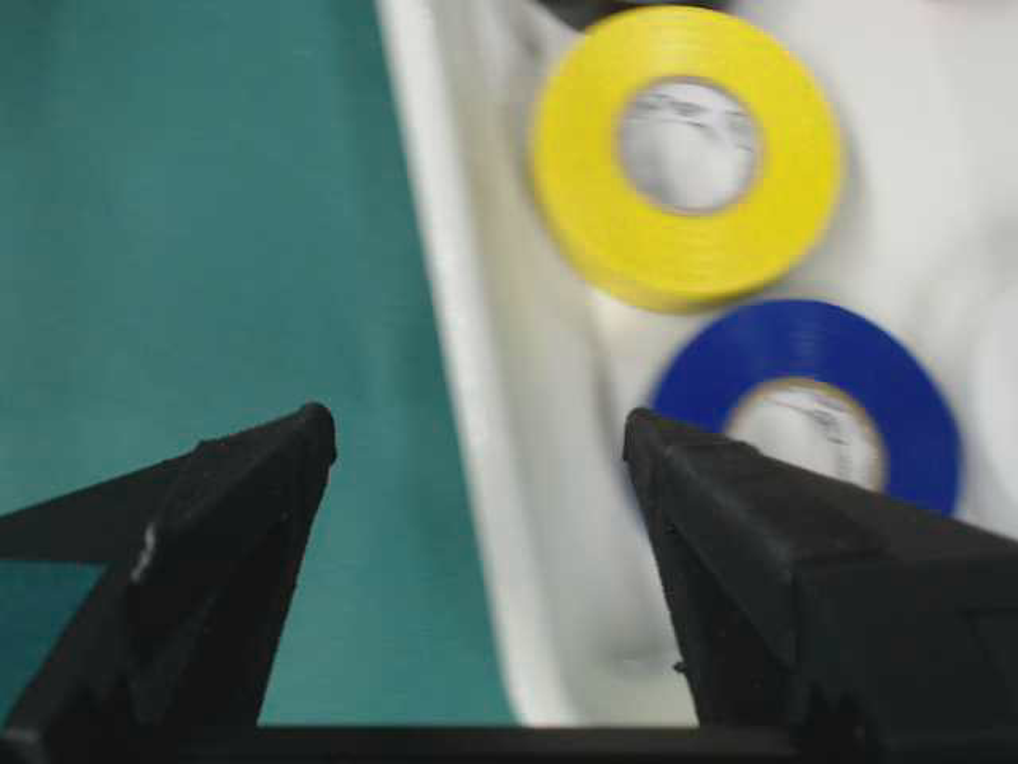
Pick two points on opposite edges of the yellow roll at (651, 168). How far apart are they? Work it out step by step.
True span ≈ 7.5 cm
Edges: (548, 218), (818, 88)
Apparent span = √((818 - 548)² + (218 - 88)²) = 300 px
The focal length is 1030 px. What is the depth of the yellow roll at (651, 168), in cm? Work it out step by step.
Distance = focal length × true span / apparent span = 1030 × 7.5 / 300 = 25.8 cm
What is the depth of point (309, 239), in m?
0.259
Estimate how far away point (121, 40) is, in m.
0.267
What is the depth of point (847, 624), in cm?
8.2
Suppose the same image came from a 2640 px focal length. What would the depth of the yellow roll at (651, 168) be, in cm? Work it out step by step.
Distance = focal length × true span / apparent span = 2640 × 7.5 / 300 = 66.0 cm
